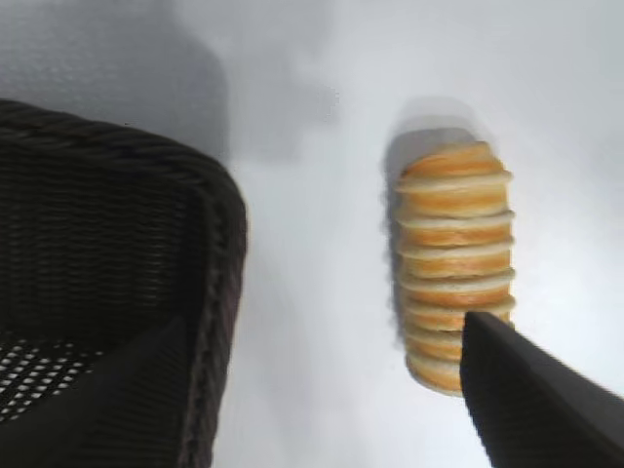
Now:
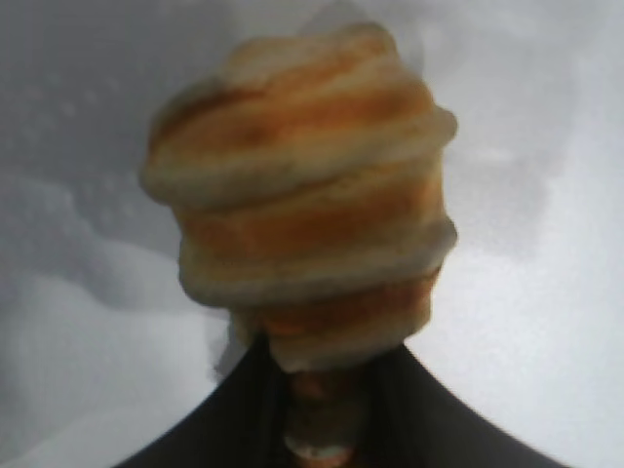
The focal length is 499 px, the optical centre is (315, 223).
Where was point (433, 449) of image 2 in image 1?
on the gripper
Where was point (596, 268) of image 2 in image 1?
[517, 258]
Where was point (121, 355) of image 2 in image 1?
[272, 297]
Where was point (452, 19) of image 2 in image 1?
[442, 139]
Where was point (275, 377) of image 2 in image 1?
on the gripper
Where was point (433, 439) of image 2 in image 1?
on the gripper
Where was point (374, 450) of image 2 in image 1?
on the gripper
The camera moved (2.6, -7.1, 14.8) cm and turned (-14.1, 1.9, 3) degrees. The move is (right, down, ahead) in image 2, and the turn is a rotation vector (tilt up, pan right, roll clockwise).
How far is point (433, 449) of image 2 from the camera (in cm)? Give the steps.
Same point in image 1: it moves with the camera, so can't triangulate
Depth ~ 6.6 cm
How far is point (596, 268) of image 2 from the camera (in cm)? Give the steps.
Same point in image 1: (517, 258)
Lens distortion: small
Corrected for the turn = (517, 258) rotated by (14.1, -1.9, -3) degrees = (499, 124)
Disparity in y = 124 - 268 = -144 px
Pixels from centre = 124 - 223 = -99 px
Depth = (focal length * move down - pixels from centre * move ahead) / disparity = (499 * (-7.1) - (-99) * 14.8) / (-144) = (-3542.9 - (-1465.2)) / (-144) = -2077.7 / (-144) = 14.4 cm
